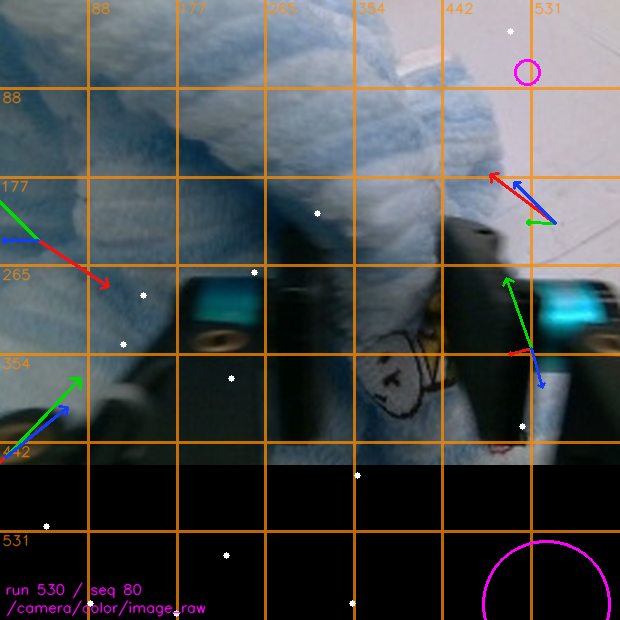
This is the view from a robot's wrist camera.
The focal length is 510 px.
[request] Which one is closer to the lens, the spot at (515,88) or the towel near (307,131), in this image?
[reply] towel near (307,131)
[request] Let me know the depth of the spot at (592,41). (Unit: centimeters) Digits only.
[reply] 24.9
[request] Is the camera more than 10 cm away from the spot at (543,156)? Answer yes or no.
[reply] yes
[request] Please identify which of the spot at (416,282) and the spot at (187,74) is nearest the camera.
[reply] spot at (187,74)
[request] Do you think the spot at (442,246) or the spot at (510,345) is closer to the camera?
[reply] spot at (510,345)
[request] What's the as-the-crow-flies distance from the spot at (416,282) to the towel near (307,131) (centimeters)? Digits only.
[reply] 3.5
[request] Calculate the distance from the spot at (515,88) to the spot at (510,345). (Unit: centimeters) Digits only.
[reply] 18.2
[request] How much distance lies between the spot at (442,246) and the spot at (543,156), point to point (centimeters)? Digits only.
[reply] 12.8
